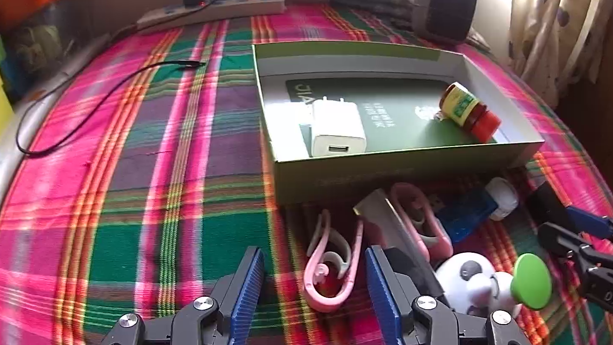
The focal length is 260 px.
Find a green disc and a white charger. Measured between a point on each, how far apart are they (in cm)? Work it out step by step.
Green disc: at (531, 264), depth ≈ 10.1 cm
White charger: at (337, 132), depth ≈ 15.6 cm
Offset across the image ≈ 12.8 cm
Depth offset = 15.6 - 10.1 = 5.5 cm
Total distance = √(offset across the image² + depth offset²) = √(12.8² + 5.5²) = 13.9 cm
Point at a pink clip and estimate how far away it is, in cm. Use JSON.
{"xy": [316, 270], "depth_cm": 11.5}
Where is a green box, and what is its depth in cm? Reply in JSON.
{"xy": [384, 76], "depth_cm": 24.8}
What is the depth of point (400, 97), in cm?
22.8
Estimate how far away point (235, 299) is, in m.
0.079
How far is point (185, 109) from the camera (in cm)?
19.5
